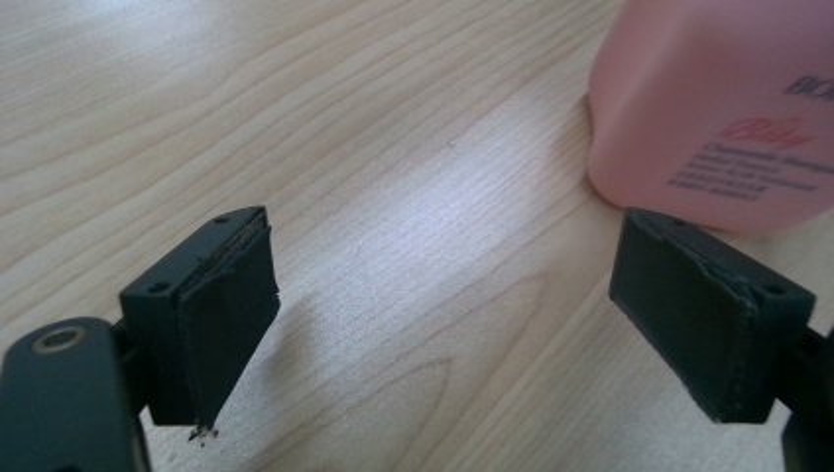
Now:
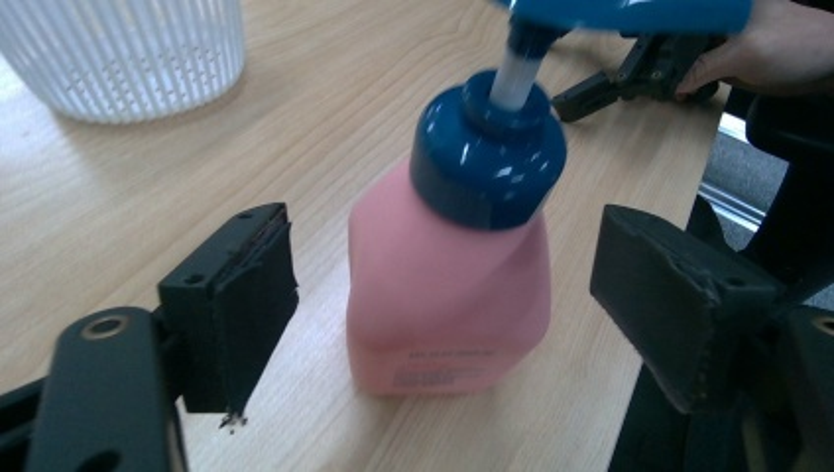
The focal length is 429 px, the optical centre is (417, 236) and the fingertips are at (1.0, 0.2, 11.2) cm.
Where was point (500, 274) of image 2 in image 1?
out of view
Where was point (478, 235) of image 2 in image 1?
out of view
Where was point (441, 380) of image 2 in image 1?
[744, 188]
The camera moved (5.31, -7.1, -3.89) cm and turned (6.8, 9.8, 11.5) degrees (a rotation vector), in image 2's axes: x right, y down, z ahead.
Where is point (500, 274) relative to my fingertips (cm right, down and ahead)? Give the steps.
In image 1: out of view, so can't triangulate
Depth by eye ≈ 12.0 cm
Right of the camera = (x - centre x) * depth / focal length = (500 - 417) * 12.0 / 429 = 2.3 cm
Down from the camera = (y - centre y) * depth / focal length = (274 - 236) * 12.0 / 429 = 1.1 cm
Offset = (right, down, depth) - fingertips = (2.3, 1.1, 12.0) - (1.0, 0.2, 11.2) = (1.3, 0.9, 0.8) cm
Between the fingers? maybe
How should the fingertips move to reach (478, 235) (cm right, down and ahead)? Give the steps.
In image 1: out of view, so can't triangulate
Depth by eye ≈ 11.2 cm
Right of the camera = (x - centre x) * depth / focal length = (478 - 417) * 11.2 / 429 = 1.6 cm
Down from the camera = (y - centre y) * depth / focal length = (235 - 236) * 11.2 / 429 = 0.0 cm
Offset = (right, down, depth) - fingertips = (1.6, 0.0, 11.2) - (1.0, 0.2, 11.2) = (0.6, -0.2, 0.0) cm
Between the fingers? yes
